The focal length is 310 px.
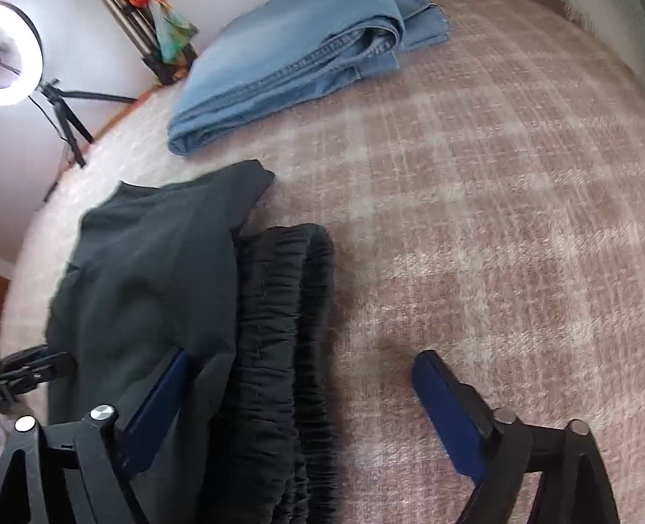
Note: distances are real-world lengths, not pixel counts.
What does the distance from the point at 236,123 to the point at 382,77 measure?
12.1cm

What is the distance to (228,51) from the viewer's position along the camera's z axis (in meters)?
0.261

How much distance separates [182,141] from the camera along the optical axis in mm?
238

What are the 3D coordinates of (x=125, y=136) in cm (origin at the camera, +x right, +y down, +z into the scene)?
(-29.7, -19.5, 36.8)

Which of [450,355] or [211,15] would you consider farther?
[211,15]

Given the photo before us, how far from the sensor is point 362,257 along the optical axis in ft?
0.473

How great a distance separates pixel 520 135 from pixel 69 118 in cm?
67.2

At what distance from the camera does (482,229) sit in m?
0.127

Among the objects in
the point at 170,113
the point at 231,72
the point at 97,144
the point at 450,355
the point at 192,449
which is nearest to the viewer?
the point at 192,449

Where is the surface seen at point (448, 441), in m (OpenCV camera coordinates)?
(0.039, 0.053, 0.075)

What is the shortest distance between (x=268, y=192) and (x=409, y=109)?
4.16 inches

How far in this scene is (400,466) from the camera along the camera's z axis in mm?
99

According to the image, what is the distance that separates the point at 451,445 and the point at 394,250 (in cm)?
8.9

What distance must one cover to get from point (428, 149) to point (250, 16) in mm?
334

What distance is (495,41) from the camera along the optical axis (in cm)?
17.1

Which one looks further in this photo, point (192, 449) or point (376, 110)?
point (376, 110)

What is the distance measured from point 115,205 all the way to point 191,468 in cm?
19.8

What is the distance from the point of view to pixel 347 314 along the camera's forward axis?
135 millimetres

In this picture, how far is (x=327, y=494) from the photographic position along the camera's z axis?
0.098 meters

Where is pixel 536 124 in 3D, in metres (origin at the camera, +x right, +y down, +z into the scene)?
(0.128, -0.080, 0.134)

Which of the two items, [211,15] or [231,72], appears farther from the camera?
[211,15]

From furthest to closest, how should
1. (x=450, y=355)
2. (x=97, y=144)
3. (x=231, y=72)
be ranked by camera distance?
1. (x=97, y=144)
2. (x=231, y=72)
3. (x=450, y=355)

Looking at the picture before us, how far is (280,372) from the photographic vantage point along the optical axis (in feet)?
0.332
